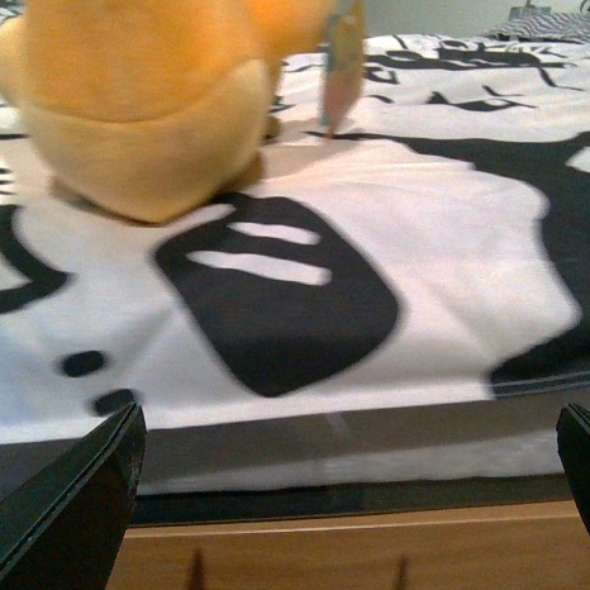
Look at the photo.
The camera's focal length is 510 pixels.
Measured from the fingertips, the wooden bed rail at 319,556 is 13 cm away.
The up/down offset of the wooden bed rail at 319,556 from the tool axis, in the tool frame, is 12 cm down.
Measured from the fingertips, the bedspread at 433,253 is 10 cm away.
